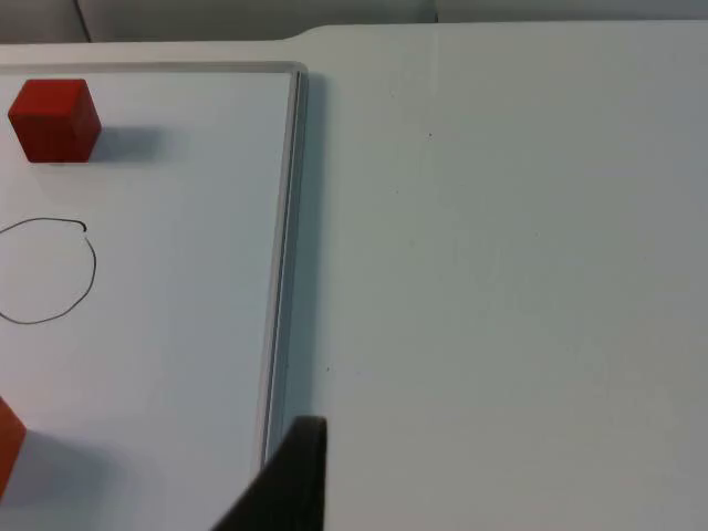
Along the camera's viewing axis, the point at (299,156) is 583 millimeters out.
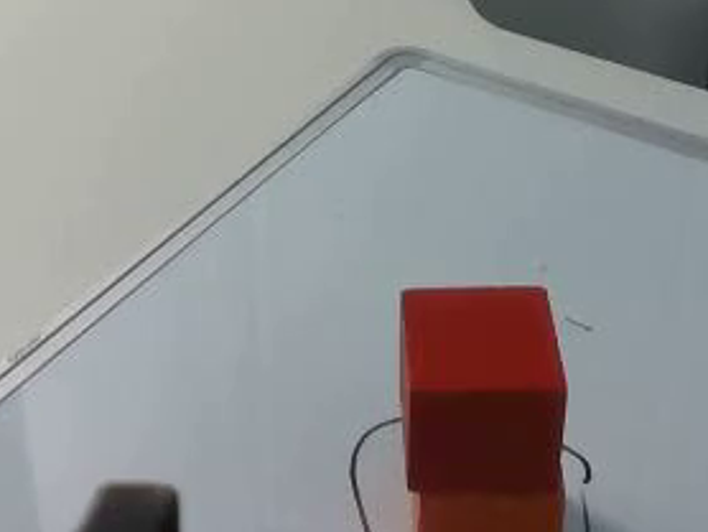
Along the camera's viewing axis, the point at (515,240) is 721 millimeters out.
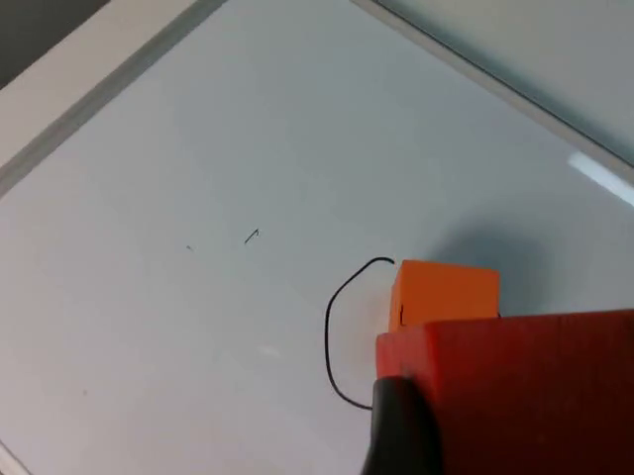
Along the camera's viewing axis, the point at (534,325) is 111 millimeters out.
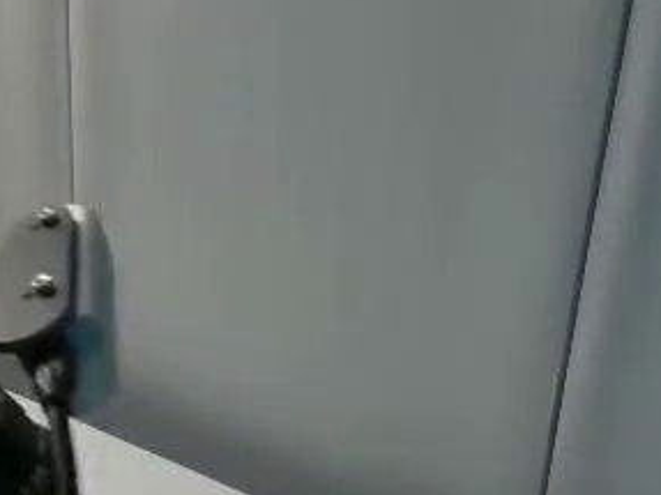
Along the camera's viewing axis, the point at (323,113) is 869 millimeters out.
